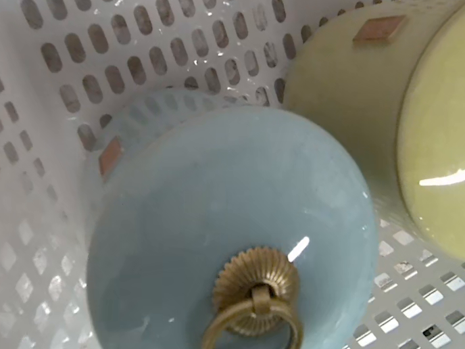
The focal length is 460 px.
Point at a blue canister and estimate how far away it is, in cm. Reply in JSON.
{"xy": [234, 231], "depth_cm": 10.6}
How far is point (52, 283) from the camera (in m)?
0.146
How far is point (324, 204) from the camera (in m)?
0.112
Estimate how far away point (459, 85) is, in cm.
12.3
